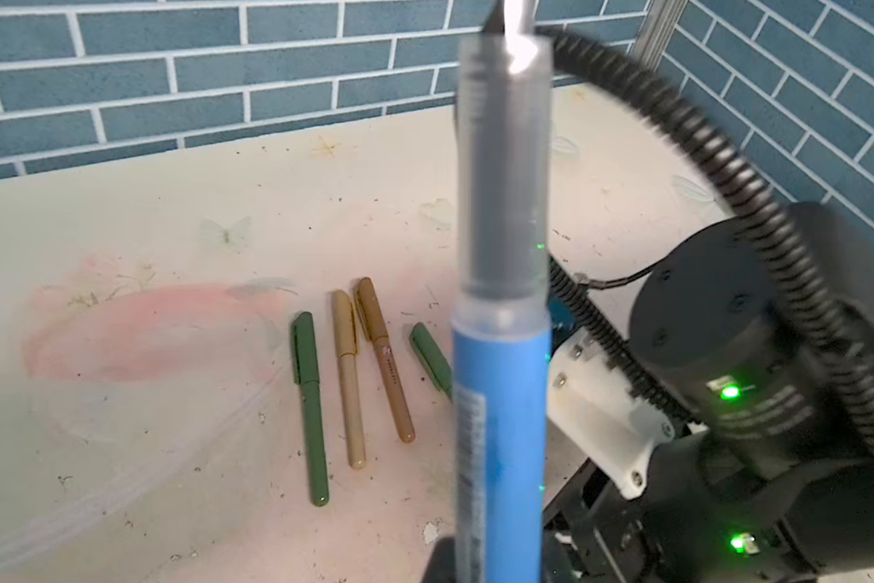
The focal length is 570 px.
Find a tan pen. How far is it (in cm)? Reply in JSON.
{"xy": [364, 285], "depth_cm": 48.3}
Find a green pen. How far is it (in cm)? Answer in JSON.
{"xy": [307, 375], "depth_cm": 42.3}
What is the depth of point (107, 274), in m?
0.444
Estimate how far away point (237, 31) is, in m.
0.515
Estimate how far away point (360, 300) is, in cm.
48.1
